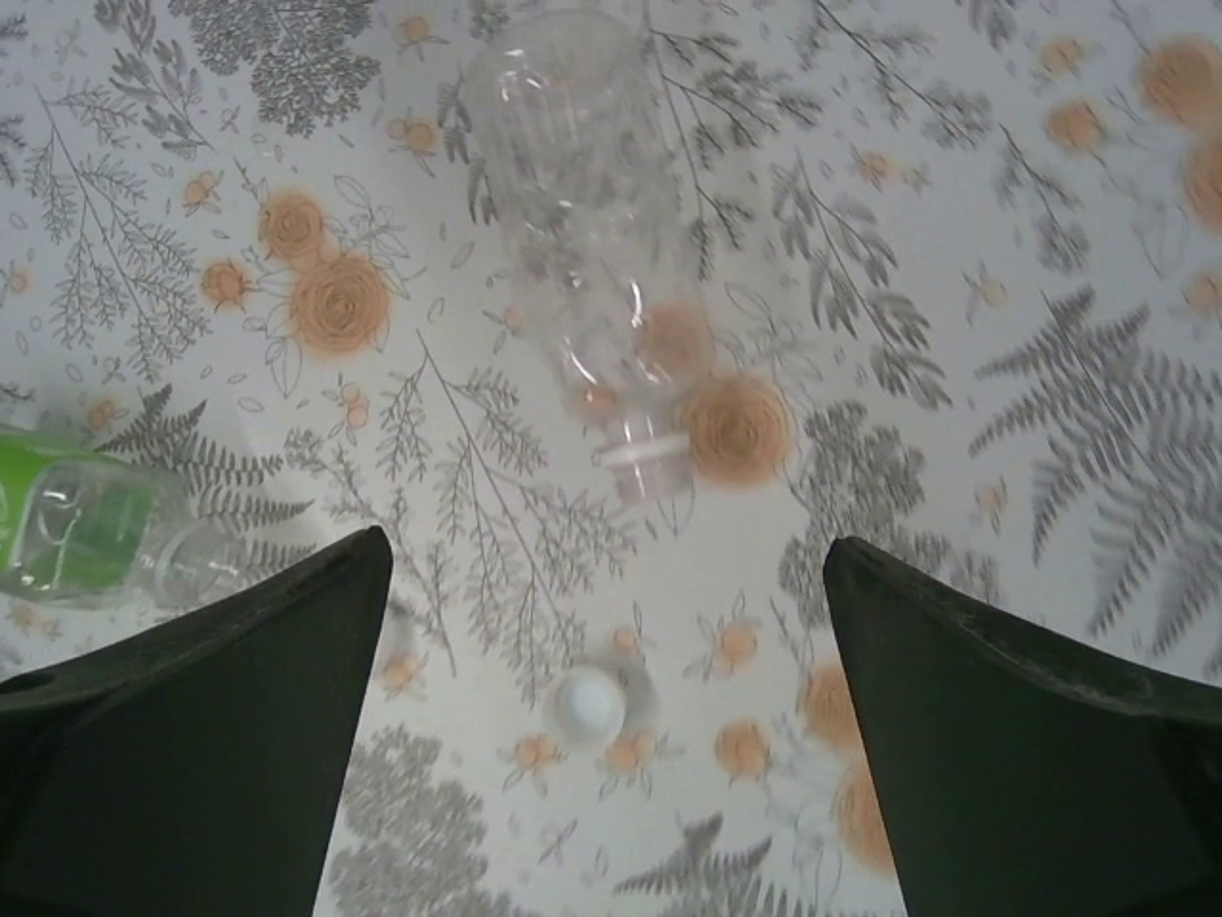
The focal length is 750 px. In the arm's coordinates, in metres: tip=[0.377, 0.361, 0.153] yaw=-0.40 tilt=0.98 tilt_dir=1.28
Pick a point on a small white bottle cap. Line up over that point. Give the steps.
Small white bottle cap: at (587, 705)
Spot straight below the gripper: (672, 543)
Offset right in the image ~ -0.033 m
Offset up in the image ~ -0.062 m
Image right, in the arm's axes = (cos(yaw), sin(yaw)) = (cos(-0.40), sin(-0.40)) = (0.921, -0.389)
Image up, in the arm's axes = (-sin(yaw), cos(yaw)) = (0.389, 0.921)
Move = offset right * image right + offset up * image up = -0.033 * (0.921, -0.389) + (-0.062) * (0.389, 0.921) = (-0.055, -0.044) m
New position = tip + move = (0.377, 0.361) + (-0.055, -0.044) = (0.322, 0.317) m
Distance to move = sqrt((-0.055)**2 + (-0.044)**2) = 0.070 m
Lined up before moving (within 0.02 m)? 0.070 >= 0.02, so no
